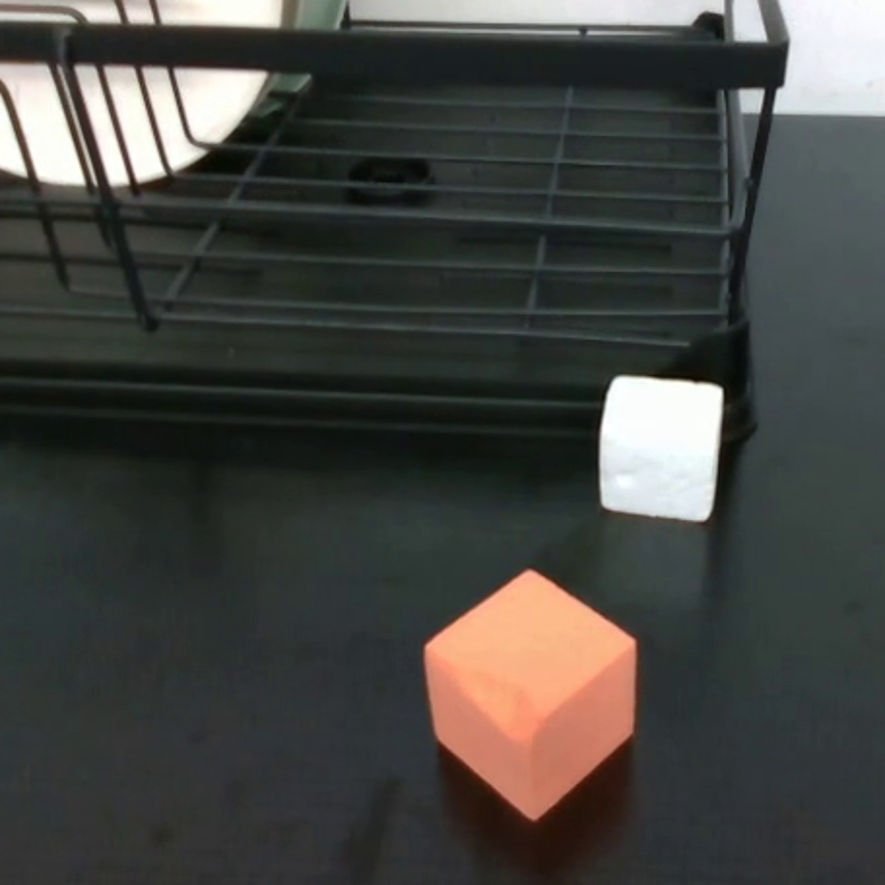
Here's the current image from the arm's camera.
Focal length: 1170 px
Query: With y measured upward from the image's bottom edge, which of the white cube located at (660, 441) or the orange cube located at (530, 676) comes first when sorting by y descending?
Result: The white cube.
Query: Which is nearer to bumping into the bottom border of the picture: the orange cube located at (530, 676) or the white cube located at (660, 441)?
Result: The orange cube.
